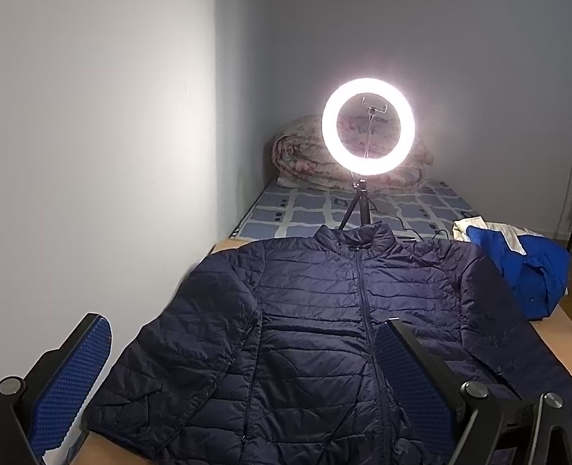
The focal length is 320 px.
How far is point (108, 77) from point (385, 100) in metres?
0.68

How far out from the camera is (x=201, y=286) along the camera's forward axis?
0.67 metres

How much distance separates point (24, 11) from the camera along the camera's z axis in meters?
0.19

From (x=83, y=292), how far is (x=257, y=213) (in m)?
0.85

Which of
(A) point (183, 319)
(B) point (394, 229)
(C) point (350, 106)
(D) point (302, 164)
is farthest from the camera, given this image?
(D) point (302, 164)

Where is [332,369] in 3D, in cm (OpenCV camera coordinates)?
(7.8, 21.3, 47.3)

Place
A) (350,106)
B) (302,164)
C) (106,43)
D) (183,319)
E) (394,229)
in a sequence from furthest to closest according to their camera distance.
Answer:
(302,164), (394,229), (350,106), (183,319), (106,43)

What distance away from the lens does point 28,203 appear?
0.885 feet

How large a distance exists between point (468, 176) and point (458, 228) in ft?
4.00

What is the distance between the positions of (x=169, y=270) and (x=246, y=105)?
0.70 meters

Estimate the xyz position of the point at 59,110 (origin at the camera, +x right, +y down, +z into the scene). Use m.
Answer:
(-0.261, -0.146, 0.293)

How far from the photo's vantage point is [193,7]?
594 mm

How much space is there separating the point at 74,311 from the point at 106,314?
0.07 meters

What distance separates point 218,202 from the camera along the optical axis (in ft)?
2.95

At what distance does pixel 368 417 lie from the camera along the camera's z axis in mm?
389

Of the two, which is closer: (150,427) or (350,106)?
(150,427)

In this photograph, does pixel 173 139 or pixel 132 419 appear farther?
pixel 173 139

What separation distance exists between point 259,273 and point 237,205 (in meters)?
0.40

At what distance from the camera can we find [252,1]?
105.0 cm

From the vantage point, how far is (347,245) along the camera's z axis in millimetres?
893

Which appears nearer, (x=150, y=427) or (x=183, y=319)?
(x=150, y=427)

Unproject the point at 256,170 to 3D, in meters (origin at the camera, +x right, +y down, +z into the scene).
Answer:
(-0.120, -0.252, 1.307)

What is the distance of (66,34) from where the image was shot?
26.8 centimetres
